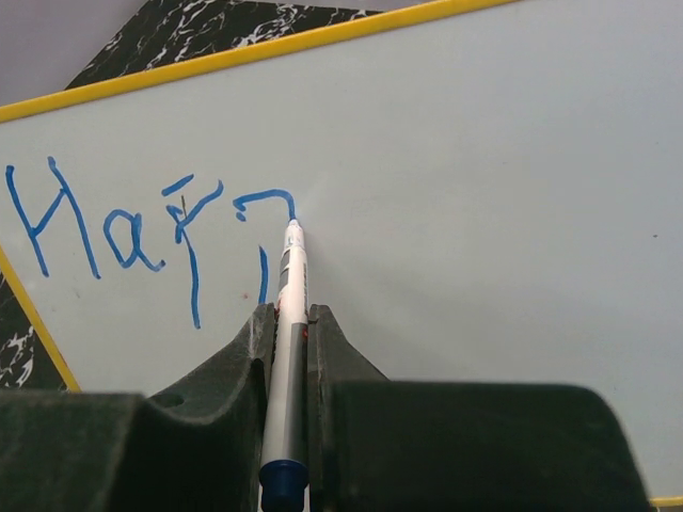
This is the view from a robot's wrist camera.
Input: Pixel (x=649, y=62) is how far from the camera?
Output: ~168 millimeters
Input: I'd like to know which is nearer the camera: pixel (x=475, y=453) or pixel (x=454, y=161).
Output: pixel (x=475, y=453)
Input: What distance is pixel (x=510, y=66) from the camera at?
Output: ~170 millimeters
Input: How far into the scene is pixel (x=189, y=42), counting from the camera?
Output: ~643 millimeters
